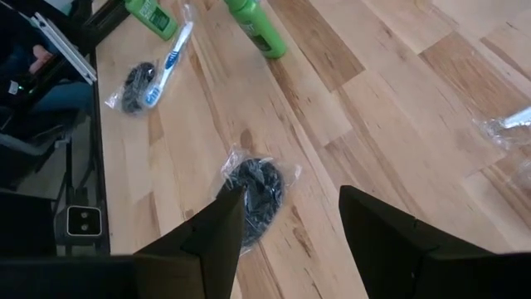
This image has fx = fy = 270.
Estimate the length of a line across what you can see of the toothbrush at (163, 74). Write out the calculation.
Actual size ≈ 16.1 cm
Endpoints: (147, 106), (190, 21)
Size in the image = √((190 − 147)² + (106 − 21)²) = 95 px
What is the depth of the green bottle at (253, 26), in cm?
30.0
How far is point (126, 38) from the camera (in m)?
0.544
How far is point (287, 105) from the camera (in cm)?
31.0
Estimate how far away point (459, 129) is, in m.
0.222
